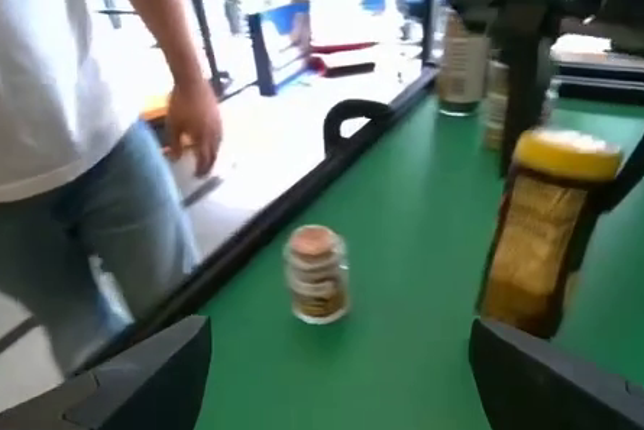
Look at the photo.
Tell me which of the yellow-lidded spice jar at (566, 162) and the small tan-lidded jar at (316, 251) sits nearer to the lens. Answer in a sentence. Weighing the yellow-lidded spice jar at (566, 162) against the small tan-lidded jar at (316, 251) for camera distance, the nearer is the yellow-lidded spice jar.
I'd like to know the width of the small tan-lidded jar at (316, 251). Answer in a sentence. The physical width of the small tan-lidded jar at (316, 251) comes out to 39 mm.
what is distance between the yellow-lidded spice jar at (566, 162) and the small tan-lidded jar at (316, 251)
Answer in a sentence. From the yellow-lidded spice jar at (566, 162) to the small tan-lidded jar at (316, 251) it is 142 mm.
